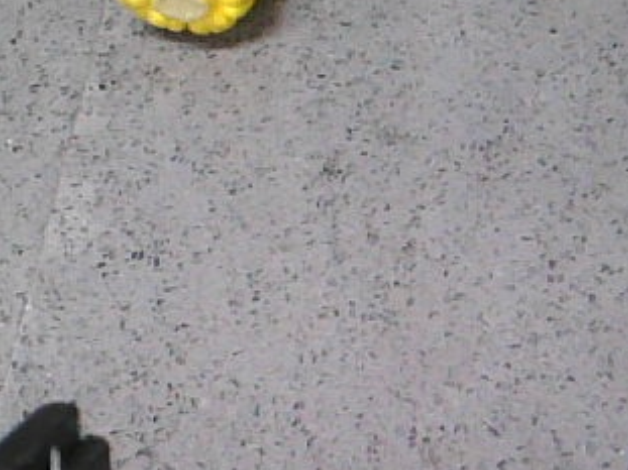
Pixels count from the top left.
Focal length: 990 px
In the actual world, the spot at x=602, y=295 is how far from the spot at x=140, y=162?
14.6 cm
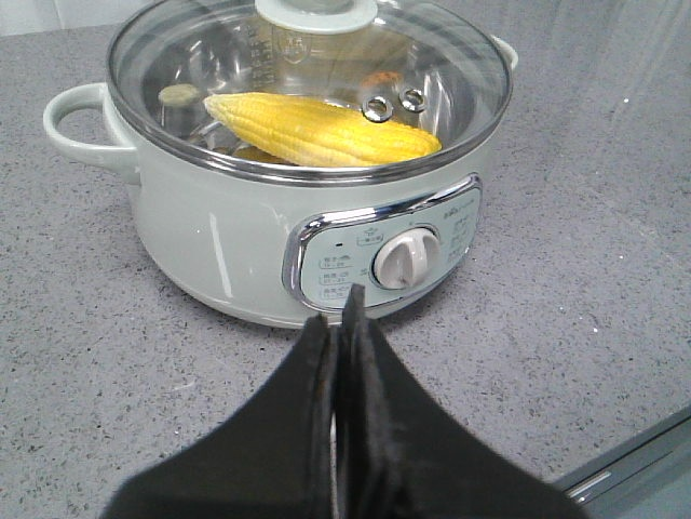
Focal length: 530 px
In the actual world, the spot at x=137, y=268 is how far from the spot at x=512, y=342?
26.0 cm
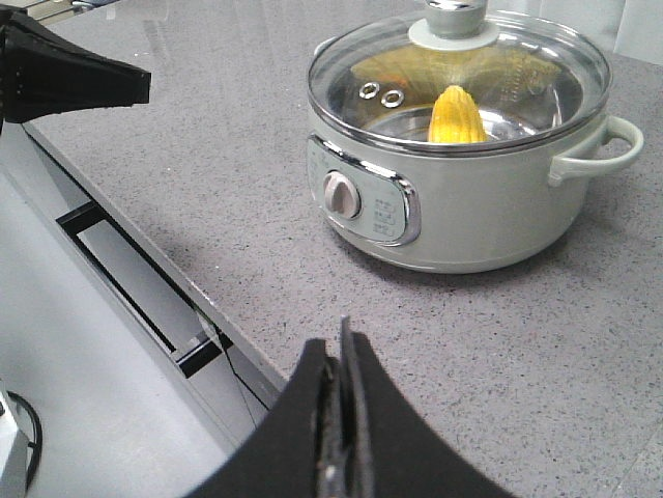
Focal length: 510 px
In the actual world, the spot at x=639, y=339 is how far from the spot at x=37, y=249?
196.5 cm
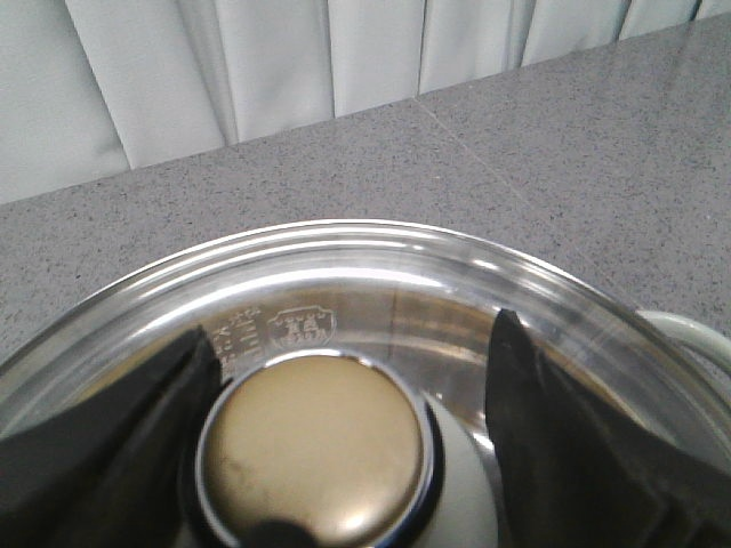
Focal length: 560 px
In the actual world, the spot at x=296, y=194 is how far from the spot at x=127, y=476?
38.5 cm
